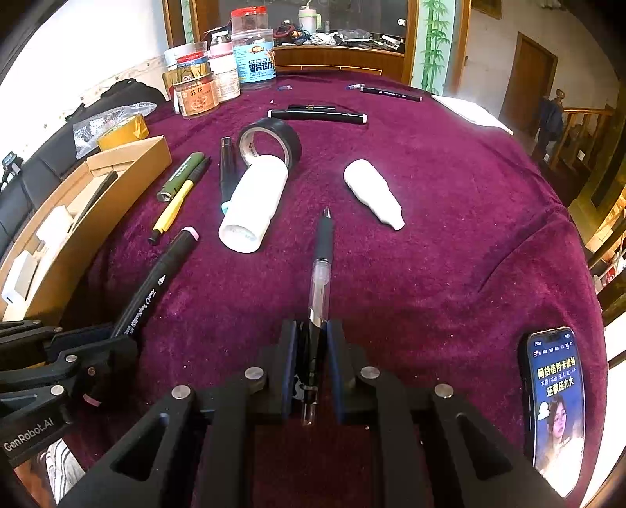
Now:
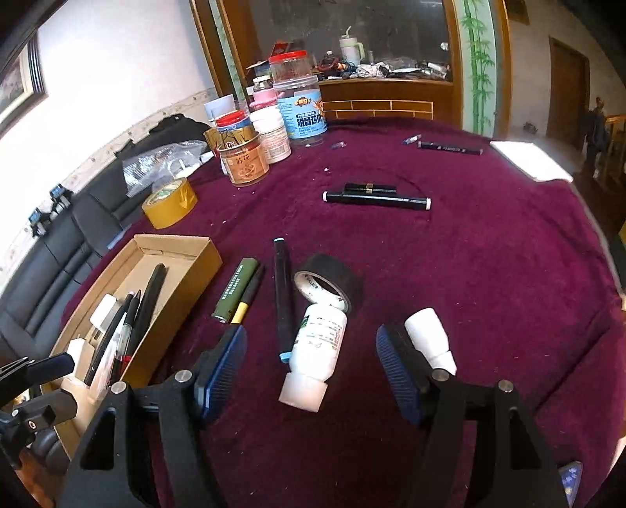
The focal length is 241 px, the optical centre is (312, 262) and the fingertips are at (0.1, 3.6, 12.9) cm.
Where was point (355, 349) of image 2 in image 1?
[296, 203]
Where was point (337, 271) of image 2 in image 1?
[279, 125]
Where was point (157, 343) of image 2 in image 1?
[104, 218]
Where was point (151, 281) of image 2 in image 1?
[102, 183]
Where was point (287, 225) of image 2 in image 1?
[234, 133]
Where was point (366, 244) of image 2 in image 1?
[307, 140]
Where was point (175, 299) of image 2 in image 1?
[124, 178]
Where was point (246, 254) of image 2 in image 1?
[194, 155]
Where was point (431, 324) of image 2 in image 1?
[369, 170]
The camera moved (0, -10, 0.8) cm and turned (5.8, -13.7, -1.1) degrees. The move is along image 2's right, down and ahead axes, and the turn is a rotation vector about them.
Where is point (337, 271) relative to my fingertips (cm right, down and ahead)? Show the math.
In image 1: (279, 125)
Lens distortion: too large to triangulate
Estimated depth ≈ 17.6 cm
Right of the camera = (x − centre x) × depth ÷ focal length = (337 − 312) × 17.6 ÷ 241 = 1.8 cm
Down from the camera = (y − centre y) × depth ÷ focal length = (271 − 262) × 17.6 ÷ 241 = 0.7 cm
Offset = (right, down, depth) − fingertips = (1.8, 0.7, 17.6) − (0.1, 3.6, 12.9) = (1.7, -2.9, 4.7) cm
Between the fingers? no
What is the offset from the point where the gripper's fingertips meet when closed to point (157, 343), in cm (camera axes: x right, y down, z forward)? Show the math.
In image 1: (104, 218)
Lens distortion: too large to triangulate
Estimated depth ≈ 18.2 cm
Right of the camera ≈ -14.5 cm
Down from the camera ≈ 7.6 cm
Offset = (right, down, depth) − fingertips = (-14.5, 7.6, 18.2) − (0.1, 3.6, 12.9) = (-14.6, 4.0, 5.3) cm
Between the fingers? no
